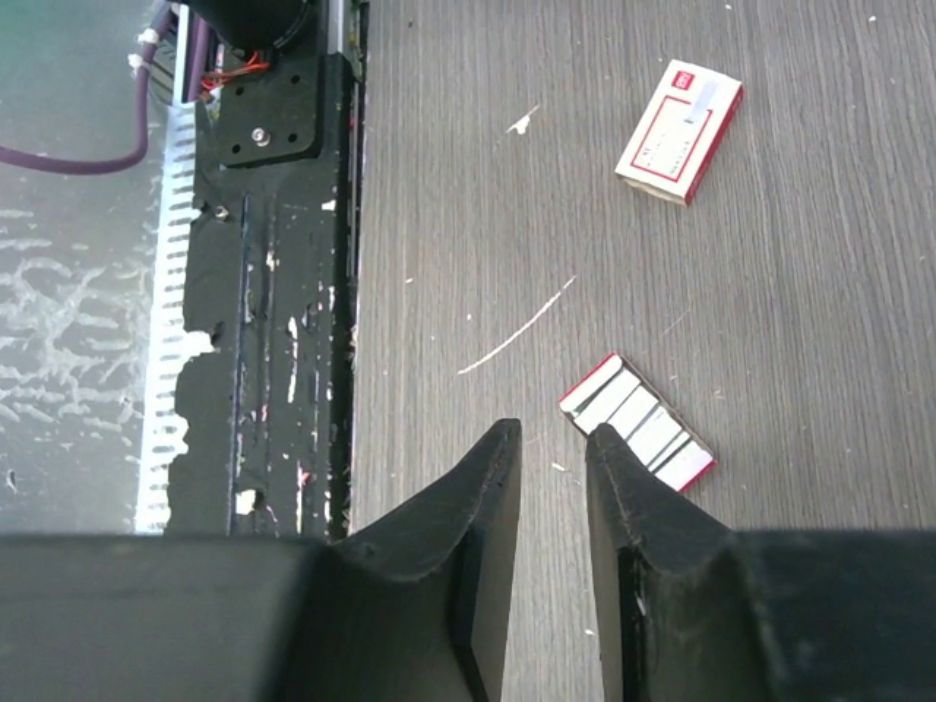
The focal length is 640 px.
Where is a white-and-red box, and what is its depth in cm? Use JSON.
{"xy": [692, 106], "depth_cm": 32.0}
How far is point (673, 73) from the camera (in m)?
0.326
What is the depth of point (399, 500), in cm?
33.2
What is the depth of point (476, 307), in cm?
34.2
